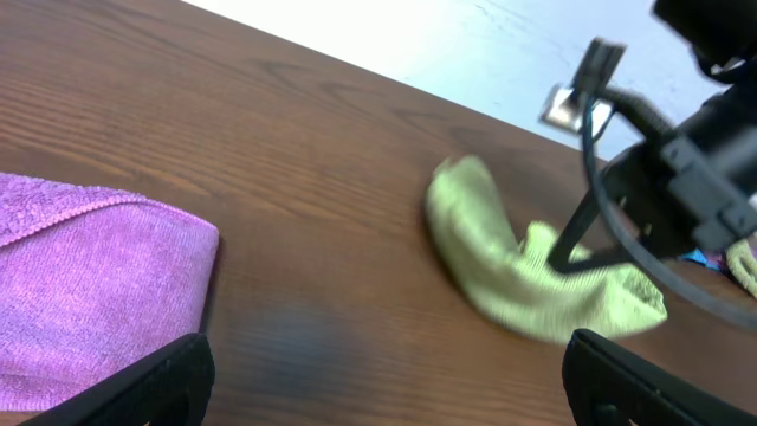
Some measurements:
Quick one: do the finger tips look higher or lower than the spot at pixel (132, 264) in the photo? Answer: In the photo, the finger tips appear lower than the spot at pixel (132, 264).
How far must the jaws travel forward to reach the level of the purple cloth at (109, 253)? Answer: Something like 119 mm.
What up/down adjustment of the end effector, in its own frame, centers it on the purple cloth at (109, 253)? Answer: Go 47 mm down.
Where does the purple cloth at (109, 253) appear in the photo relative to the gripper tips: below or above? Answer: The purple cloth at (109, 253) appears above the gripper tips in the photo.
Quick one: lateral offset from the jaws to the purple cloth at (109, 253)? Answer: My estimate is 159 mm left.
